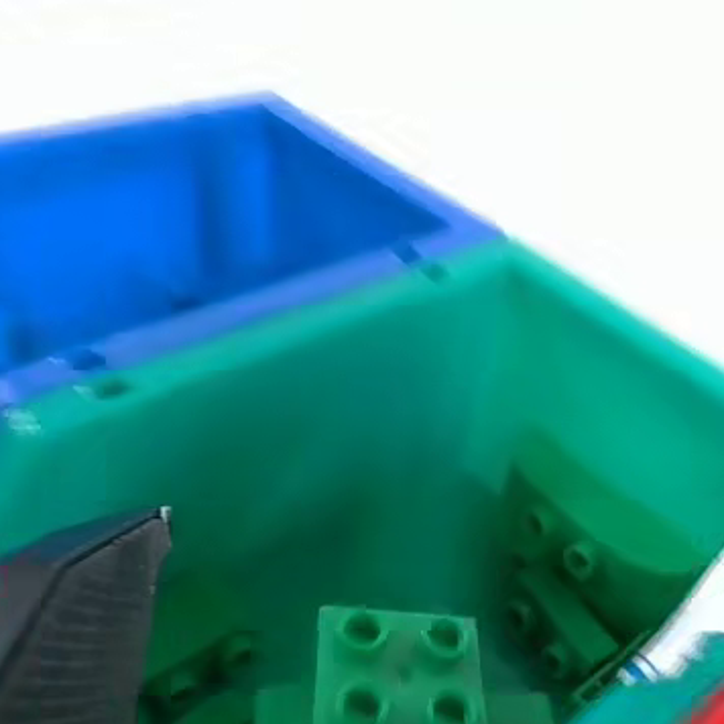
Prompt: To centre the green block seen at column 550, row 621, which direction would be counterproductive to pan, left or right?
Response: left

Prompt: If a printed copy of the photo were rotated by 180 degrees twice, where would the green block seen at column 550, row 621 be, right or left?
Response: right

